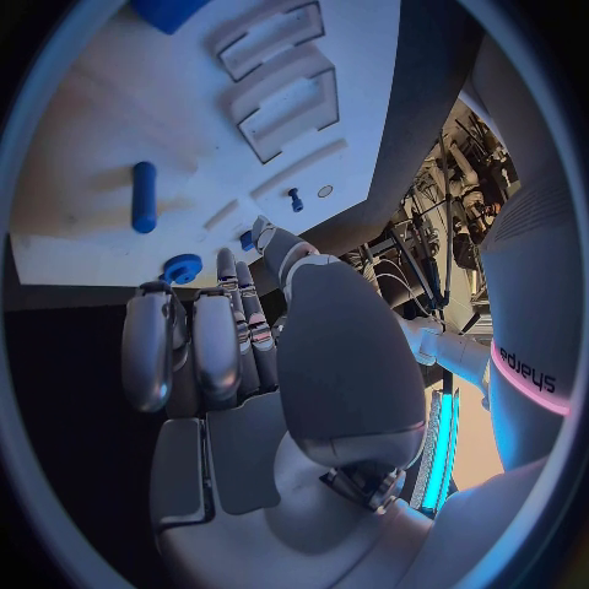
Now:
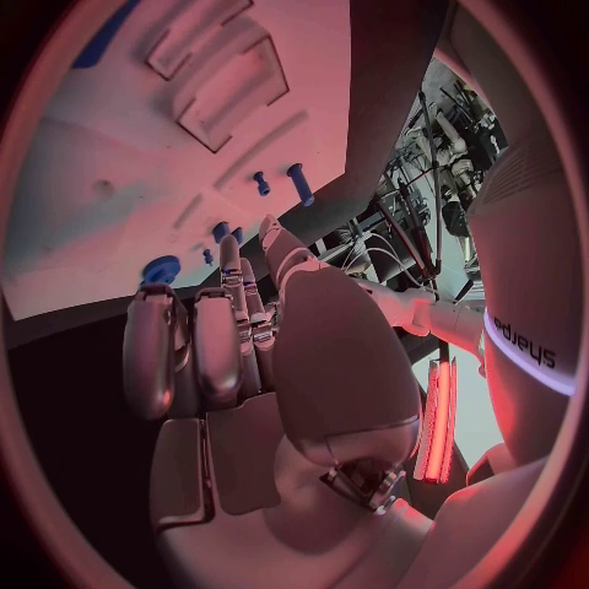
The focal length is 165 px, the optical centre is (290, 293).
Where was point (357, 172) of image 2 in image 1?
[378, 198]
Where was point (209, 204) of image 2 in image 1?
[242, 211]
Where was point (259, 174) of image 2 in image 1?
[294, 191]
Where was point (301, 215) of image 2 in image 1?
[320, 233]
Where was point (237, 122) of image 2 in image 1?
[289, 138]
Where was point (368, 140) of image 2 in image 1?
[392, 171]
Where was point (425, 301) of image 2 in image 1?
[432, 330]
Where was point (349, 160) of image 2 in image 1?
[373, 187]
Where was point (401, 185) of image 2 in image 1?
[415, 215]
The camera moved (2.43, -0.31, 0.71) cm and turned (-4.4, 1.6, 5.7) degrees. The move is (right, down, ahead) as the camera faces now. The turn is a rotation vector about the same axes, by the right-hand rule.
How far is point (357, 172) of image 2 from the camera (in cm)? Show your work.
Match in image 1: (378, 198)
Lens distortion: too large to triangulate
Estimated depth ≈ 28.7 cm
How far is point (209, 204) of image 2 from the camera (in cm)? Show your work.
Match in image 1: (242, 211)
Lens distortion: too large to triangulate
Estimated depth ≈ 17.0 cm
